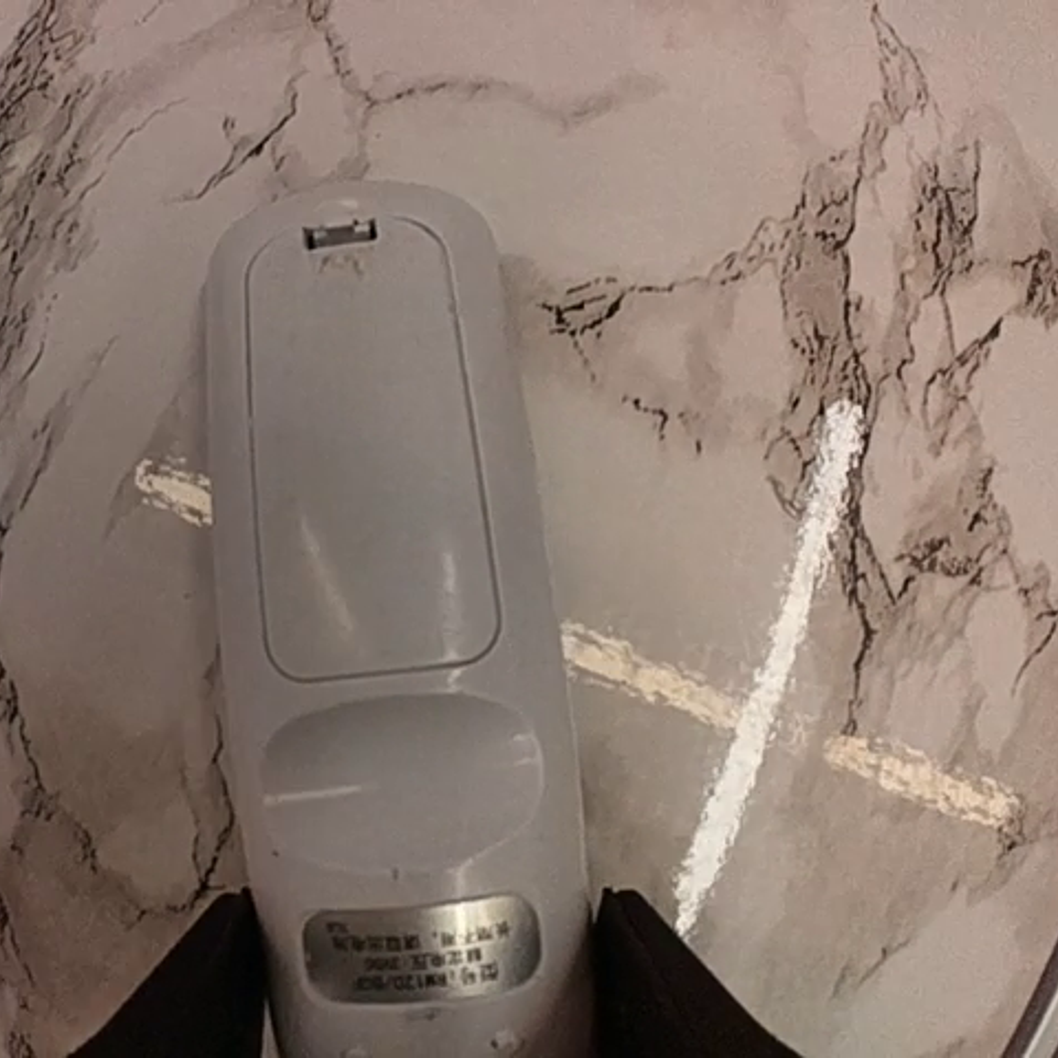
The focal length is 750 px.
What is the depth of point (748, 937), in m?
0.098
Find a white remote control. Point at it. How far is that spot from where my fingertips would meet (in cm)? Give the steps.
Where the fingertips would meet: at (429, 930), depth ≈ 9.3 cm
White remote control: at (375, 598), depth ≈ 8.7 cm
Ahead = object depth - fingertip depth = 8.7 - 9.3 = -0.6 cm
Right of the fingertips ≈ -0.6 cm
Down from the fingertips ≈ -4.7 cm
Straight-line distance = √(ahead² + right² + down²) = √((-0.6)² + (-0.6)² + (-4.7)²) = 4.8 cm
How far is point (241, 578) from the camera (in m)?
0.090
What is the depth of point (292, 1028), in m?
0.078
